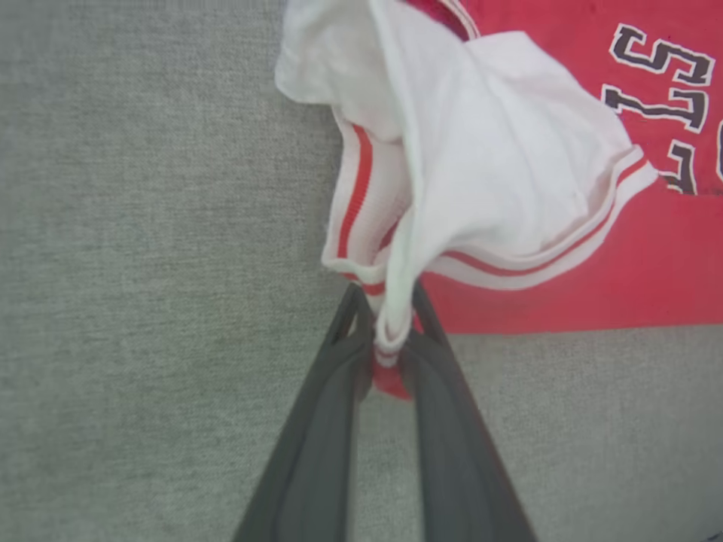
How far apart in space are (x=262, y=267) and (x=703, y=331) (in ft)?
0.72

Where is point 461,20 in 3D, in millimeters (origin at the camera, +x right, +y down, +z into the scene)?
(40, -103, 142)

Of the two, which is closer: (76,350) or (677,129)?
(76,350)

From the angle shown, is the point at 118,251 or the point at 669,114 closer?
the point at 118,251

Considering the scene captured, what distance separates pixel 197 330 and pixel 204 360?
0.01 m

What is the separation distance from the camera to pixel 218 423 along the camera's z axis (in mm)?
135

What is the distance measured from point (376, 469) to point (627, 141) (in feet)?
0.56

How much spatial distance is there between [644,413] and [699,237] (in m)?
0.09

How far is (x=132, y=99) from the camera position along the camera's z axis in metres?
0.13

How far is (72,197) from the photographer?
12.9 cm

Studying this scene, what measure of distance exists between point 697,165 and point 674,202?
0.103ft

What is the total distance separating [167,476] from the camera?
5.22 inches

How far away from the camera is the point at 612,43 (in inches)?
6.30

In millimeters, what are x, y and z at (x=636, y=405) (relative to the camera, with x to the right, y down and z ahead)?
(135, 67, 166)

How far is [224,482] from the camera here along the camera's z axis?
0.14 m

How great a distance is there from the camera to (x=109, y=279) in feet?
0.43

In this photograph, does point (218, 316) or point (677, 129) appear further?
point (677, 129)

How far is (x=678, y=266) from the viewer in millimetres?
158

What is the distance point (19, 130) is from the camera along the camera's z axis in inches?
5.05

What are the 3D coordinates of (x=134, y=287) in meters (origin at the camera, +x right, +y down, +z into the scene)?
(-0.076, 0.006, 0.131)

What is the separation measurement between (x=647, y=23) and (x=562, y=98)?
94 mm
